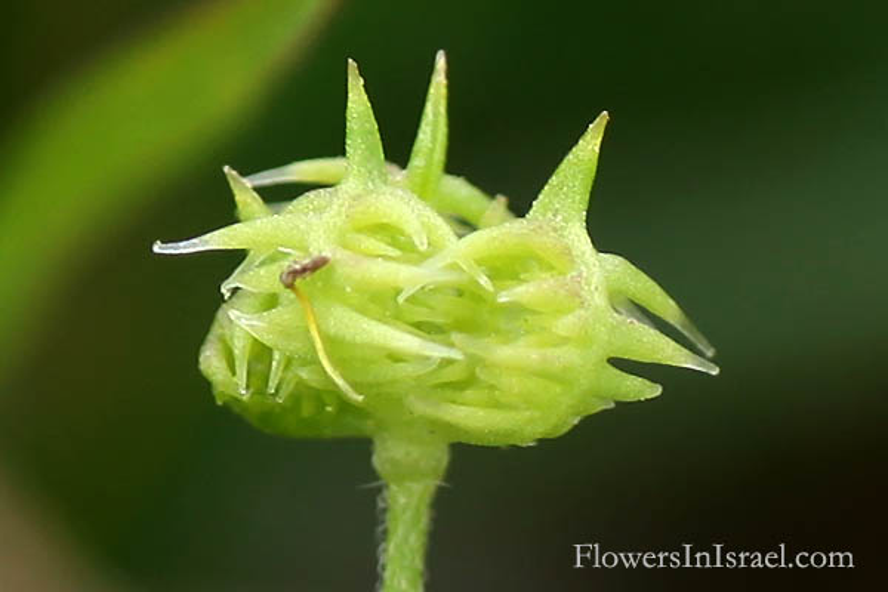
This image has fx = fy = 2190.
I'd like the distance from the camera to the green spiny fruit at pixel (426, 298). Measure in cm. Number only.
4.4
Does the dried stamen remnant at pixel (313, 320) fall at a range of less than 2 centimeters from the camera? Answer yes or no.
no
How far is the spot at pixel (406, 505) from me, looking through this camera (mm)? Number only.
47
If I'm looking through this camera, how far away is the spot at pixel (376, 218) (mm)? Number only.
43
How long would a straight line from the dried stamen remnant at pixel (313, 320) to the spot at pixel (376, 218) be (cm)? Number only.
0.2
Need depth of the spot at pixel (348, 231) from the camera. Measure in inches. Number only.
1.7
